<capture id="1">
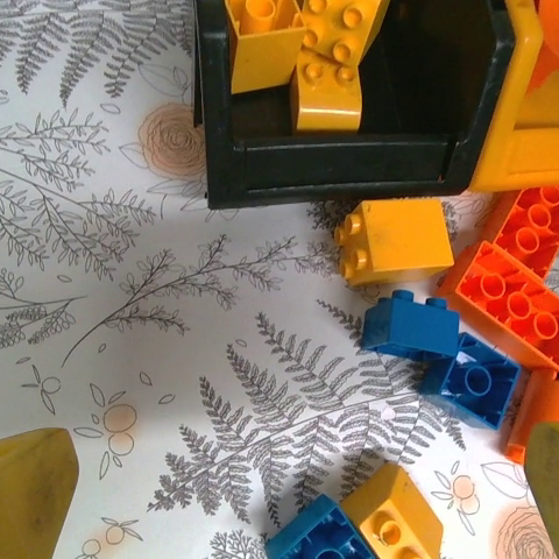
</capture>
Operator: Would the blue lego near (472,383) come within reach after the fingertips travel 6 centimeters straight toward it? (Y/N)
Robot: N
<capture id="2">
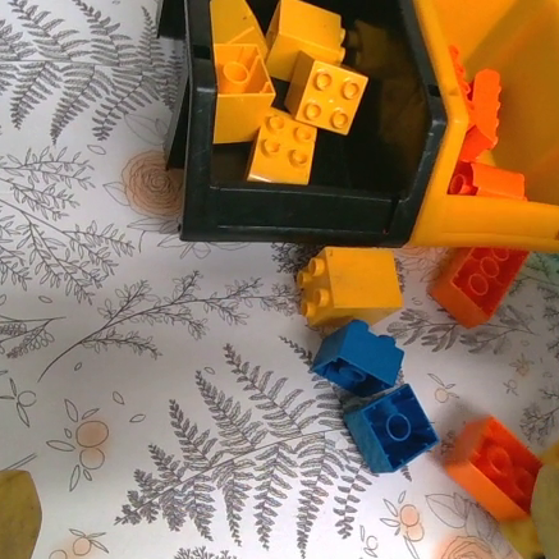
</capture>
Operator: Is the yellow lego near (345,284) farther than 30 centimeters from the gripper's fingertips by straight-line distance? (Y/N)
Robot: N
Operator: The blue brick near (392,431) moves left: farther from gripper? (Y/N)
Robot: N
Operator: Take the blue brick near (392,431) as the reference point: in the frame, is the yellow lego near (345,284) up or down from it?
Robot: up
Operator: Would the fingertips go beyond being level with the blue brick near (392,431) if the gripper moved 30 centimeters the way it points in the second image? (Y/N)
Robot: Y
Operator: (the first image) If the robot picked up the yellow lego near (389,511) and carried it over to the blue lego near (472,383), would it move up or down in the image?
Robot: up
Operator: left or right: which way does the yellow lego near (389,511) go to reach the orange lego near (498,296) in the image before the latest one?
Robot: right
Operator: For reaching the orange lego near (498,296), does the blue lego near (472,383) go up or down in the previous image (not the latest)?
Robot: up
